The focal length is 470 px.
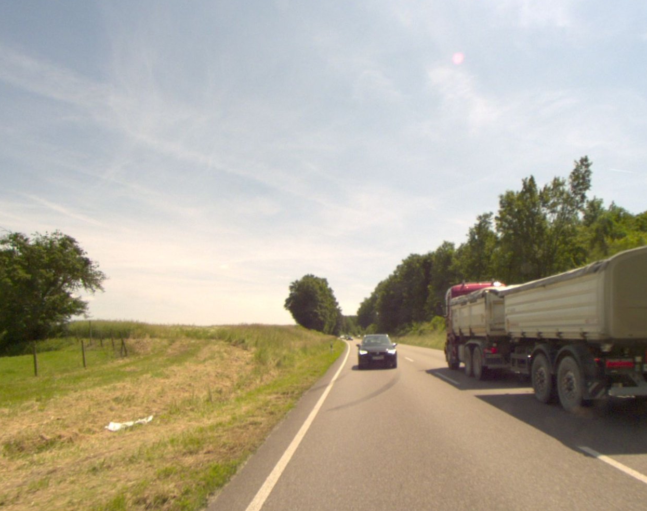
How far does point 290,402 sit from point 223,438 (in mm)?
4113

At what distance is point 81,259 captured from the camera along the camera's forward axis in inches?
1789

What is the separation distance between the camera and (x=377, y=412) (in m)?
9.45

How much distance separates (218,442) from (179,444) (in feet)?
2.71

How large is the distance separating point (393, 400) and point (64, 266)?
3832 cm

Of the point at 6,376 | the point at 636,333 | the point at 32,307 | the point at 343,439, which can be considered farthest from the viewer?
the point at 32,307

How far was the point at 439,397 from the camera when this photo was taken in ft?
36.7

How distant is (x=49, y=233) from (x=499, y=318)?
4949 cm

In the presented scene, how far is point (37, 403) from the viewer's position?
12576 mm

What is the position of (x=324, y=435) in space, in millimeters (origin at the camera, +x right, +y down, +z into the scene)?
(38, 3012, 7537)

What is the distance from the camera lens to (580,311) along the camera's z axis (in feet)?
23.7

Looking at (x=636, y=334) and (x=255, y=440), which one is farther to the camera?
(x=255, y=440)

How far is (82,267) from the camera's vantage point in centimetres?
4456

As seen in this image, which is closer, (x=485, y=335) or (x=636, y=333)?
(x=636, y=333)

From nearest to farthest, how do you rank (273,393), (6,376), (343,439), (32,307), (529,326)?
(343,439)
(529,326)
(273,393)
(6,376)
(32,307)

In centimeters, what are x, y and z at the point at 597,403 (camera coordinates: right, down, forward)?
(423, 224, 665)

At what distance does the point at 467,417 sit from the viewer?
8524 mm

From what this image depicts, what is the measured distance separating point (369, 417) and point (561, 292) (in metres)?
4.28

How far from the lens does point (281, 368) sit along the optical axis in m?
23.5

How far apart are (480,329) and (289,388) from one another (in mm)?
5952

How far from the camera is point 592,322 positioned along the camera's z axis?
6770 millimetres

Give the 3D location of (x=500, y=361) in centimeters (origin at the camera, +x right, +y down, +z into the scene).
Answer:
(466, 276, 1174)

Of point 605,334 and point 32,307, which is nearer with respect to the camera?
point 605,334
